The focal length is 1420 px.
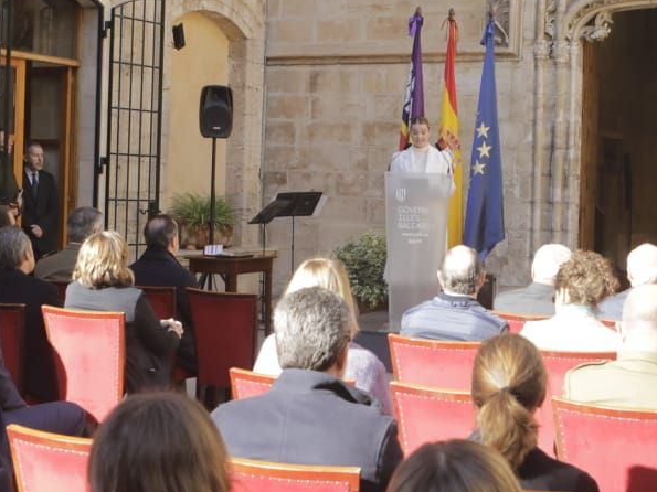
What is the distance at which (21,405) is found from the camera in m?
4.81

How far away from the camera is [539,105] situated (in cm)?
1217

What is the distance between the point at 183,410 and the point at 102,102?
9.47 m

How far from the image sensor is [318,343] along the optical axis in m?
3.37

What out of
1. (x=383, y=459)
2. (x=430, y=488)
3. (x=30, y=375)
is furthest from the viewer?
(x=30, y=375)

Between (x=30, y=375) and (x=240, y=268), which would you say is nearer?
(x=30, y=375)

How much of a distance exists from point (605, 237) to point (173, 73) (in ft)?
20.0

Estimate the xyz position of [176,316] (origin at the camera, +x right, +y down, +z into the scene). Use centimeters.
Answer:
(-70, 32, 656)

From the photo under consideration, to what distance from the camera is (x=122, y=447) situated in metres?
2.07

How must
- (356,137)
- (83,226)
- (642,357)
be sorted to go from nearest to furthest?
(642,357) → (83,226) → (356,137)

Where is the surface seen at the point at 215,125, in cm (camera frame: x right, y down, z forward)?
(-89, -95, 1118)

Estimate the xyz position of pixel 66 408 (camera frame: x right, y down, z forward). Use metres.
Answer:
(-0.93, 0.58, 5.06)

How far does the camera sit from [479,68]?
40.4ft

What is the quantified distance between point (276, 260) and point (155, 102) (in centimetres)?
208

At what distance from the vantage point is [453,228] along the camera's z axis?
11.0 meters

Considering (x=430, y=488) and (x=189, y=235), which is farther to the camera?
(x=189, y=235)

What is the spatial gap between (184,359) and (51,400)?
103cm

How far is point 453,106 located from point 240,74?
2.80 meters

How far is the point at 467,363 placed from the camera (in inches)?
185

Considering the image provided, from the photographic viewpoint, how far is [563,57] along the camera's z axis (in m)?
12.1

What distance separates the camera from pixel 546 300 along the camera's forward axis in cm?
660

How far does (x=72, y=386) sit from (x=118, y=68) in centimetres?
643

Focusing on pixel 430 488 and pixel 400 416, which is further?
pixel 400 416
